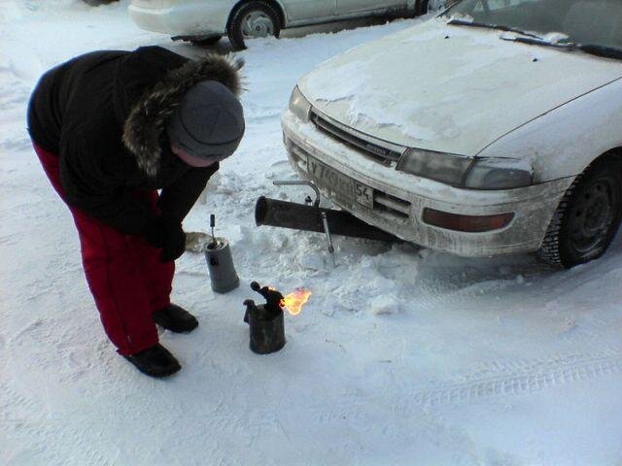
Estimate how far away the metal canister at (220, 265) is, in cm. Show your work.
Opposite edges: (216, 237), (231, 291)
Physical span ≈ 29.2 cm
Apparent span = √((231 − 216)² + (291 − 237)²) = 56 px
Focal length ≈ 520 px
Depth = focal length × physical span ÷ apparent span = 520 × 29.2 ÷ 56 = 271.1 cm
